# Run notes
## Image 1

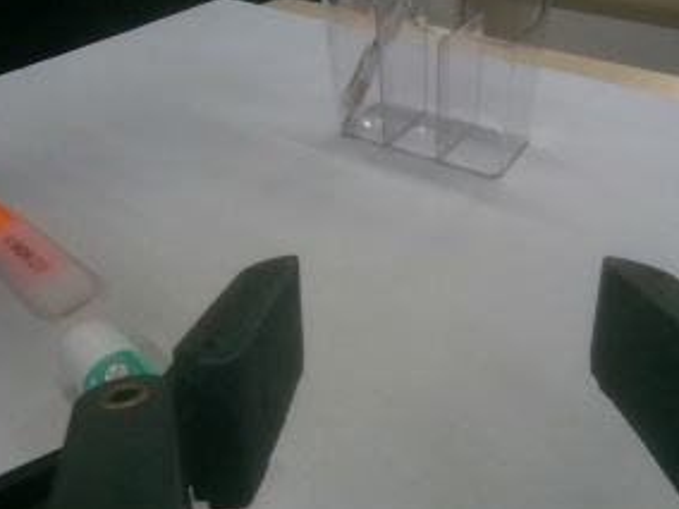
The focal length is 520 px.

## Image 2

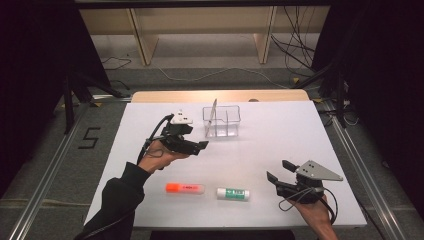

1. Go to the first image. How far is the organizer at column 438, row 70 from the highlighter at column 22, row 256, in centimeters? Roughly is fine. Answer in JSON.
{"result_cm": 25}
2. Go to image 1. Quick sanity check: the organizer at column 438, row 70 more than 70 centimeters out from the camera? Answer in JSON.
{"result": false}
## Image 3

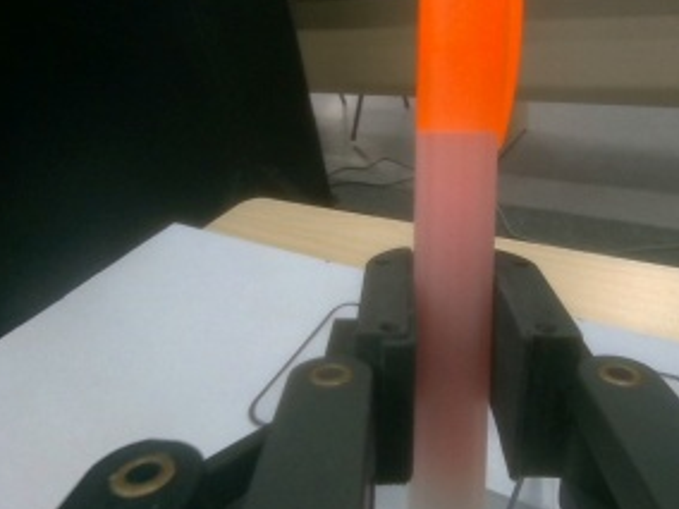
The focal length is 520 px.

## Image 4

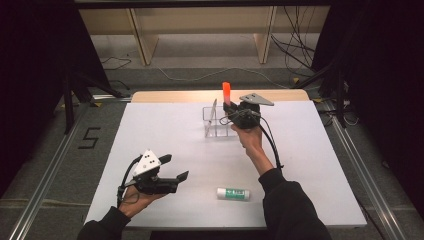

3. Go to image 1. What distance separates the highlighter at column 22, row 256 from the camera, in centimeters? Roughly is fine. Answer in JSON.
{"result_cm": 29}
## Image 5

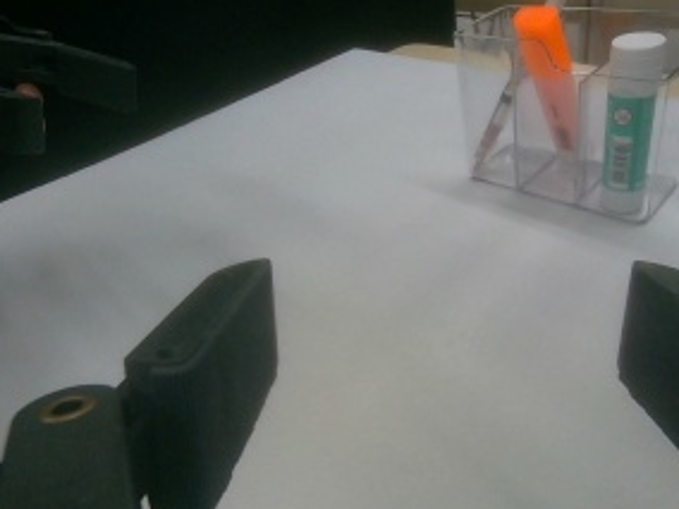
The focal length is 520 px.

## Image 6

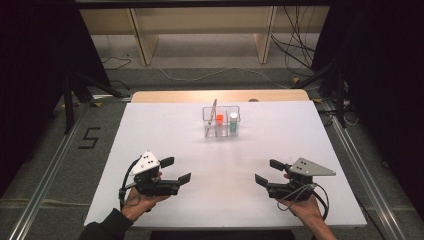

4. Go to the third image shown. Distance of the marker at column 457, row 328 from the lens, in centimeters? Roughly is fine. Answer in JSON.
{"result_cm": 9}
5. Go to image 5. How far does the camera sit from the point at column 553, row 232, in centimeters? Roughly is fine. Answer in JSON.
{"result_cm": 30}
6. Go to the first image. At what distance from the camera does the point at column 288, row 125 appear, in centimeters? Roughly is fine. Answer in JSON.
{"result_cm": 40}
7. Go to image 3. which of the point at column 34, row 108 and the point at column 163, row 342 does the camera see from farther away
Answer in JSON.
{"result": "point at column 34, row 108"}
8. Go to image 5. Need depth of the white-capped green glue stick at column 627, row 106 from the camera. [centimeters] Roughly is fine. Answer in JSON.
{"result_cm": 25}
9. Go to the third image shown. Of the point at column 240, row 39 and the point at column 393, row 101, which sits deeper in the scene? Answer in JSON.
{"result": "point at column 393, row 101"}
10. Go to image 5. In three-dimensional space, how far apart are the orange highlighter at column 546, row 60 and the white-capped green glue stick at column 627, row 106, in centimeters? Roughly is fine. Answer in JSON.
{"result_cm": 5}
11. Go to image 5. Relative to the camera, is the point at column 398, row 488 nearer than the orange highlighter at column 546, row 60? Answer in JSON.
{"result": true}
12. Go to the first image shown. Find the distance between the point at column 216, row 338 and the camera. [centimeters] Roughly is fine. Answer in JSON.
{"result_cm": 7}
